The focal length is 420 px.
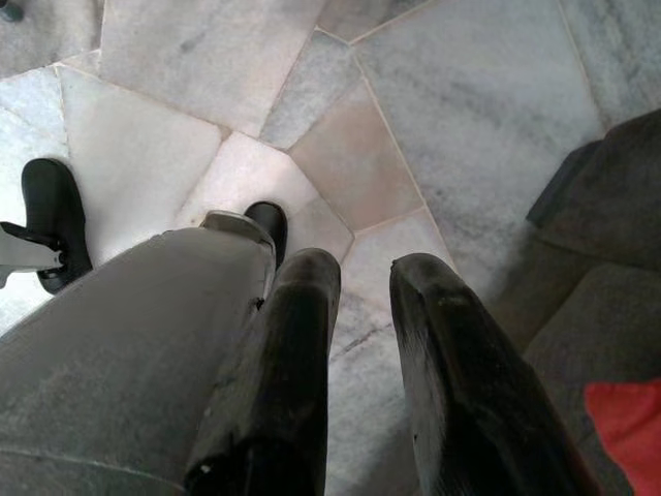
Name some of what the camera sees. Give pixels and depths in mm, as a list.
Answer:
- stone floor (464, 114): 612 mm

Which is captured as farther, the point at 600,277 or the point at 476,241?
the point at 476,241

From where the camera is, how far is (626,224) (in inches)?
16.53

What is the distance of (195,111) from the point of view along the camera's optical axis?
0.589m

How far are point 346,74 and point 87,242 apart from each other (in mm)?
449

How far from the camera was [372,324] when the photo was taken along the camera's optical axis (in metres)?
0.663

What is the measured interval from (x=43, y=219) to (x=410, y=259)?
2.126 feet

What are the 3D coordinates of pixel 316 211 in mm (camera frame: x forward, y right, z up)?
(626, -18, 45)

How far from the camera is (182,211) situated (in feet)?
2.008

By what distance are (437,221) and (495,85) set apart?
0.706 ft

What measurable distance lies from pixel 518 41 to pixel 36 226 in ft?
2.424

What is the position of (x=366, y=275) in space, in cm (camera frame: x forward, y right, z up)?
(64.8, 5.9, -5.3)

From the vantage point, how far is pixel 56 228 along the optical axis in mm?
590

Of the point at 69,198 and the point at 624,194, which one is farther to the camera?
the point at 69,198

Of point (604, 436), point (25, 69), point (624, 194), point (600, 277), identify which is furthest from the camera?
point (25, 69)

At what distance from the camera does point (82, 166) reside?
591 millimetres

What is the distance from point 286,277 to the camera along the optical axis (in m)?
0.082

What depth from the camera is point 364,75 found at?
0.595 meters
